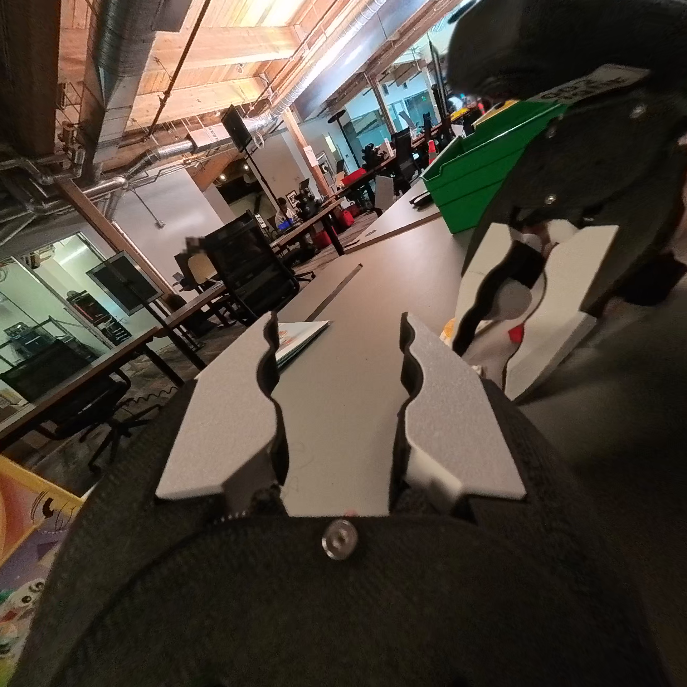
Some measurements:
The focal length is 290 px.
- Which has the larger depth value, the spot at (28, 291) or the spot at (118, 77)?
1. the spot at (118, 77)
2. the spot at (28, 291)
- 2.
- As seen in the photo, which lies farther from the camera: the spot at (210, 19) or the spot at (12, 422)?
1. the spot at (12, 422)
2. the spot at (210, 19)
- 2.
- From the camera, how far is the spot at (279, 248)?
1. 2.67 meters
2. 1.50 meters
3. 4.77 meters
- 1.
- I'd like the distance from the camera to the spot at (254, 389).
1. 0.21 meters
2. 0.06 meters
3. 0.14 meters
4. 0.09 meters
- 4.
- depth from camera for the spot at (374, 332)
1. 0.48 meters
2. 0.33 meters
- 2.
